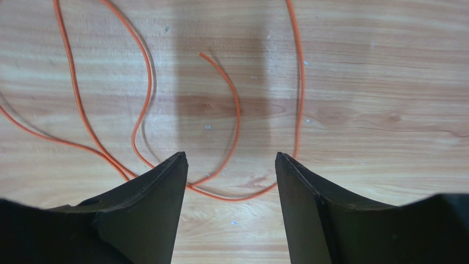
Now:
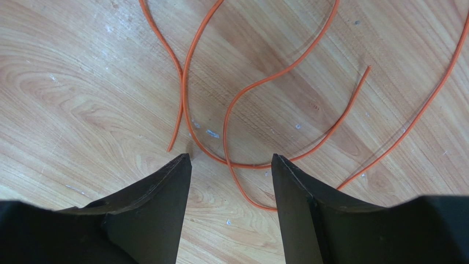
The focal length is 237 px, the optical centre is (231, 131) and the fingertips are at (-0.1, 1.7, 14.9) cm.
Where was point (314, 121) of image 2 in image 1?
[215, 114]
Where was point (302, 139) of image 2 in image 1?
[222, 133]
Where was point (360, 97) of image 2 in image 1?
[231, 70]
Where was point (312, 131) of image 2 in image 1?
[222, 122]
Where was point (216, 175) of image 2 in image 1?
[189, 197]
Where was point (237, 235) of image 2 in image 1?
[251, 227]
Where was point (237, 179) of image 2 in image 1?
[204, 192]
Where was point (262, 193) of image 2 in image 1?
[236, 188]
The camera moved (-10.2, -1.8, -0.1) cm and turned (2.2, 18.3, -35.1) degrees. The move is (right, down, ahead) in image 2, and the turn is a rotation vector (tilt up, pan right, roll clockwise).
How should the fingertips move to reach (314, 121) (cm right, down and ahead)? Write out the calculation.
Same point in image 1: (215, 114)
Lens distortion: small
Without the rotation = (215, 114) rotated by (-2.2, -18.3, 35.1) degrees = (151, 92)
Disparity in x = 151 - 314 = -163 px
Pixels from centre = 151 - 231 = -80 px
Depth = (focal length * move right - pixels from centre * move ahead) / disparity = (237 * (-10.2) - (-80) * (-0.1)) / (-163) = (-2417.4 - 8) / (-163) = -2425.4 / (-163) = 14.9 cm
Right of the camera = (x - centre x) * depth / focal length = (314 - 231) * 14.9 / 237 = 5.2 cm
Down from the camera = (y - centre y) * depth / focal length = (121 - 131) * 14.9 / 237 = -0.6 cm
From the fingertips = (right, down, depth) - fingertips = (5.2, -0.6, 14.9) - (-0.1, 1.7, 14.9) = (5.3, -2.3, 0.0) cm
Is that point where the fingertips would close? no
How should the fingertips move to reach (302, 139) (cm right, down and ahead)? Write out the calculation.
Same point in image 1: (222, 133)
Lens distortion: small
Without the rotation = (222, 133) rotated by (-2.2, -18.3, 35.1) degrees = (145, 112)
Disparity in x = 145 - 302 = -157 px
Pixels from centre = 145 - 231 = -86 px
Depth = (focal length * move right - pixels from centre * move ahead) / disparity = (237 * (-10.2) - (-86) * (-0.1)) / (-157) = (-2417.4 - 8.6) / (-157) = -2426 / (-157) = 15.5 cm
Right of the camera = (x - centre x) * depth / focal length = (302 - 231) * 15.5 / 237 = 4.6 cm
Down from the camera = (y - centre y) * depth / focal length = (139 - 131) * 15.5 / 237 = 0.5 cm
From the fingertips = (right, down, depth) - fingertips = (4.6, 0.5, 15.5) - (-0.1, 1.7, 14.9) = (4.7, -1.2, 0.6) cm
Is that point where the fingertips would close? maybe
